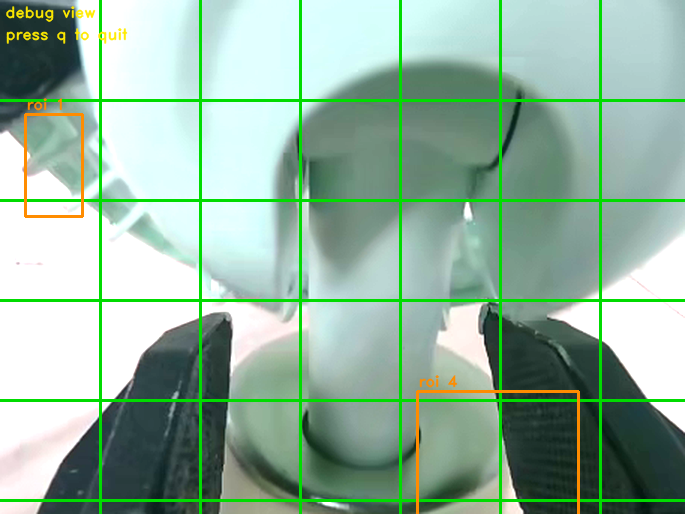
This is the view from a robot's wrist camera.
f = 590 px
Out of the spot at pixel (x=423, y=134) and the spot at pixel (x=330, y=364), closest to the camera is the spot at pixel (x=423, y=134).
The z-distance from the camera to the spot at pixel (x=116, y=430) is 2.5 in.
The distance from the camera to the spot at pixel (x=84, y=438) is 2.5 in.
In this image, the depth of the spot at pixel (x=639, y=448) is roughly 2.5 in.
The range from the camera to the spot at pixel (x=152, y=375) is 2.8 in.
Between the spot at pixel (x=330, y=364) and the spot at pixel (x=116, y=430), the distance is 1.4 in.
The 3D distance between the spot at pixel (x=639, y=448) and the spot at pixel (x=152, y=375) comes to 2.2 in.
